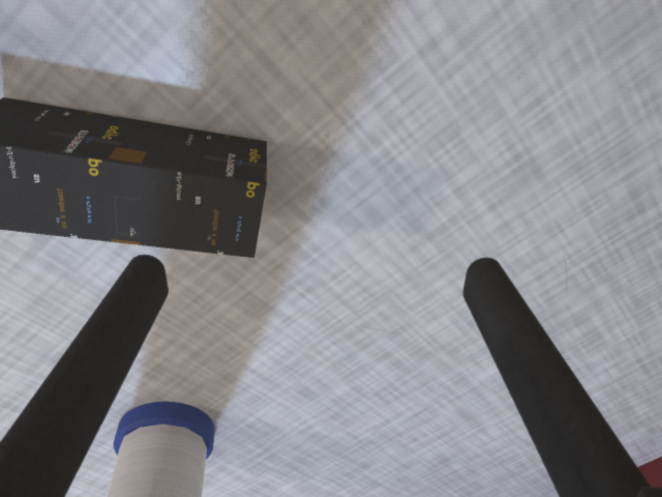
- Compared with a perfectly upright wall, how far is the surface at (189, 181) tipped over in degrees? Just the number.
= 90
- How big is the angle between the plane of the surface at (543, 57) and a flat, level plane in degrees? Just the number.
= 0
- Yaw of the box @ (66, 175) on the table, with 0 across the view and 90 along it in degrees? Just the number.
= 13
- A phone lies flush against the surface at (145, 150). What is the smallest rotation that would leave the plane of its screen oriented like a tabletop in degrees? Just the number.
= 90
